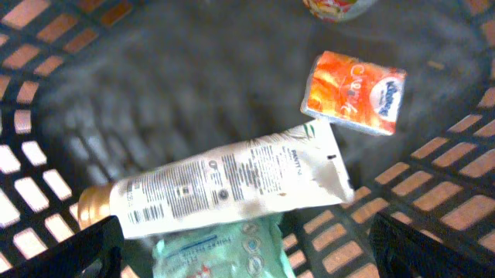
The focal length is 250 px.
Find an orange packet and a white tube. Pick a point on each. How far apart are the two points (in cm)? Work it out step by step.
Orange packet: at (354, 88), depth ≈ 19.7 cm
White tube: at (277, 173), depth ≈ 19.6 cm
Gap in the image plane ≈ 9.0 cm
Depth gap = 19.7 − 19.6 = 0.1 cm
Straight-line distance = √(gap in the image plane² + depth gap²) = √(9.0² + 0.1²) = 9.0 cm
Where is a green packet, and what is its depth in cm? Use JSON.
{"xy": [234, 249], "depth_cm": 18.3}
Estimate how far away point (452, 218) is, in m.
0.139
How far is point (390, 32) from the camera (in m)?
0.218
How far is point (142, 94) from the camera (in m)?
0.227
